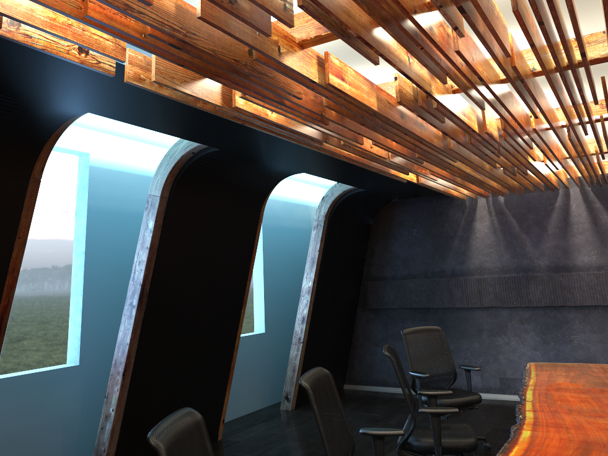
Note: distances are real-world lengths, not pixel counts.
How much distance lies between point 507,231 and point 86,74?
22.6ft

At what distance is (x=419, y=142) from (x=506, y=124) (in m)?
0.72

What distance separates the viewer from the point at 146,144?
22.2ft

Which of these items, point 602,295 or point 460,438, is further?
point 602,295

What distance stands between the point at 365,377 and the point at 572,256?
3.79 m

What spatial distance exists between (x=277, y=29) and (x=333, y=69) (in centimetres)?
52

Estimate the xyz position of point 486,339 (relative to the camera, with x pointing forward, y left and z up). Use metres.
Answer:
(8.48, -2.73, -1.64)

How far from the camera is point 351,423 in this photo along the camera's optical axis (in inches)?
290

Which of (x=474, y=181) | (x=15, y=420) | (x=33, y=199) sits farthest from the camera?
(x=474, y=181)

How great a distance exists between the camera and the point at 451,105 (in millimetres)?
3794

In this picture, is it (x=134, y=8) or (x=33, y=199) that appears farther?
(x=33, y=199)

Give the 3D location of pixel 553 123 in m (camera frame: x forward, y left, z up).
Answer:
(4.37, -2.04, 0.85)

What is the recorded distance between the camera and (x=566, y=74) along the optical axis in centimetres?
336

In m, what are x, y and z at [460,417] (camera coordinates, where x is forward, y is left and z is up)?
(7.41, -2.01, -2.40)

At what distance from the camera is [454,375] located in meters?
6.35

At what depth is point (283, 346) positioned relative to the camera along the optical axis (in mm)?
9064

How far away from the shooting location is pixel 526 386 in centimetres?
498

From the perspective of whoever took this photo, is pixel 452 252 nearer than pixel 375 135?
No

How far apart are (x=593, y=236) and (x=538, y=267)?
862 millimetres

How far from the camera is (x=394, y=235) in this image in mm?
9305

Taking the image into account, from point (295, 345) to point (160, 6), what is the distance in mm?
6530

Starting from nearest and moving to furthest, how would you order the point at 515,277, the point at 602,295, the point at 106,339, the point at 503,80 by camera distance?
the point at 503,80
the point at 106,339
the point at 602,295
the point at 515,277

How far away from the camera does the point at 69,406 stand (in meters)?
5.71
